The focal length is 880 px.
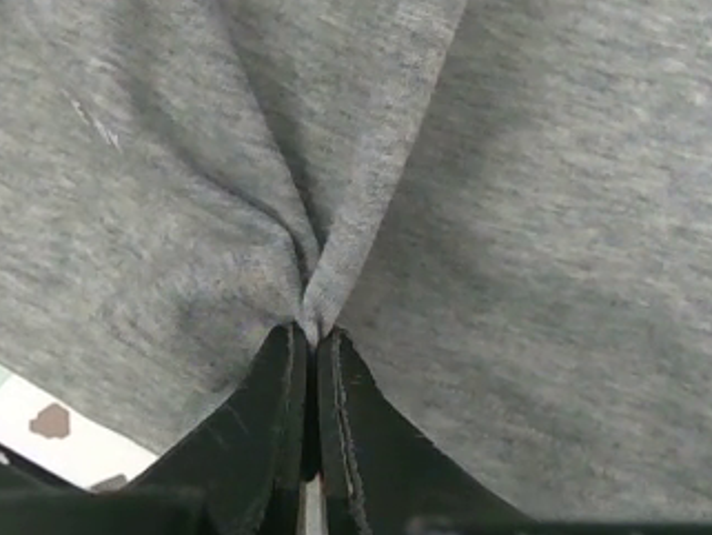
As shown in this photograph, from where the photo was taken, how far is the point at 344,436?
97mm

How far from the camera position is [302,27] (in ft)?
0.55

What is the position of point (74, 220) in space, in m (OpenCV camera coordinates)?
(-0.059, -0.010, 0.182)

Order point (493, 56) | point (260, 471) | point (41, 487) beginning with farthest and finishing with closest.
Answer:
point (41, 487) → point (493, 56) → point (260, 471)

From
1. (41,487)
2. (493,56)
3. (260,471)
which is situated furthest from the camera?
(41,487)

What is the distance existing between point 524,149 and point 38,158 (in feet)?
0.33

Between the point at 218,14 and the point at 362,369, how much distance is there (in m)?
0.08

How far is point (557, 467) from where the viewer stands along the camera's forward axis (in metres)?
0.18

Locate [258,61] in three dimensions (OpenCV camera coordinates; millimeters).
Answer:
(-19, -40, 169)

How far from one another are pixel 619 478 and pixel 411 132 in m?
0.08

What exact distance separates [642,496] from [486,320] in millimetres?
48

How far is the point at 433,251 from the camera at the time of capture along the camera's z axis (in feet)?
0.58

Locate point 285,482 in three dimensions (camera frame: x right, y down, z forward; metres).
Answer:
(-0.007, 0.021, 0.086)

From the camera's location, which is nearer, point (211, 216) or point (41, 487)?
point (211, 216)

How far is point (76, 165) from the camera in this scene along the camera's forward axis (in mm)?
180

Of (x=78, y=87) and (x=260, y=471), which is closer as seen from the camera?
(x=260, y=471)

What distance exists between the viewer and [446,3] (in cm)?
15.5

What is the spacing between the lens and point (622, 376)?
6.91 inches

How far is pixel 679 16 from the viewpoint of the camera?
161mm

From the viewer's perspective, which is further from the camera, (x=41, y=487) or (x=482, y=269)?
(x=41, y=487)

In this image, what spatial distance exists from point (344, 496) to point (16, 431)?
0.486ft

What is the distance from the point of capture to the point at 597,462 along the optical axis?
0.18m
